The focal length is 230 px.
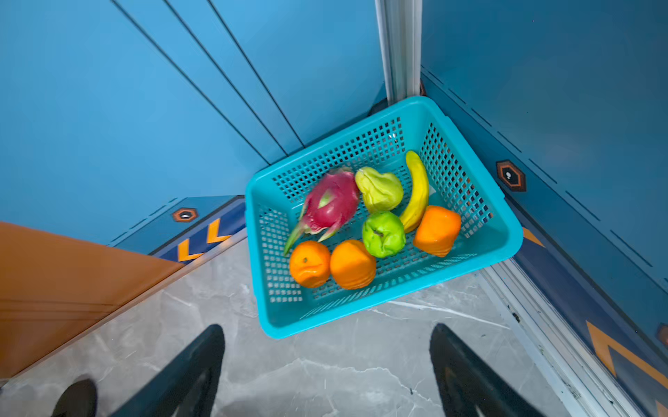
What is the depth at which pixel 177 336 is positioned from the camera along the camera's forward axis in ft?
1.592

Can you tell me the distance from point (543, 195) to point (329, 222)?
0.280m

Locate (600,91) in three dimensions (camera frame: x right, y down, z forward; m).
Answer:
(0.197, -0.074, 0.168)

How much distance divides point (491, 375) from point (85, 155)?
0.442 m

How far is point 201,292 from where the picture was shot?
0.506 meters

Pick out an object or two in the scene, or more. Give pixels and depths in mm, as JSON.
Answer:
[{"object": "dragon fruit", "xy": [332, 202], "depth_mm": 388}]

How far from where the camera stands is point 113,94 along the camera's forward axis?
26.7 centimetres

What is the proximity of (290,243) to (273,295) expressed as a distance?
0.088m

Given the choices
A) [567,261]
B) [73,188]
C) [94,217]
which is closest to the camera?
[567,261]

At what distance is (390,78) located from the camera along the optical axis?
1.299 feet

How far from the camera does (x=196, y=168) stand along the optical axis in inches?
15.24

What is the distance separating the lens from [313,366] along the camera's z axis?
0.382 metres

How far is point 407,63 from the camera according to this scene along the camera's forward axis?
0.354 metres

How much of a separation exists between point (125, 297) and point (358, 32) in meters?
0.747

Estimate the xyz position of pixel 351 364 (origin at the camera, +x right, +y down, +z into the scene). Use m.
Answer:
(0.040, 0.238, 0.366)

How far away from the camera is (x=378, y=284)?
0.378m

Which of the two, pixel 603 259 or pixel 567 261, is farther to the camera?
pixel 567 261

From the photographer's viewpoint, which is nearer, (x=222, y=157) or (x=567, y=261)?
(x=567, y=261)
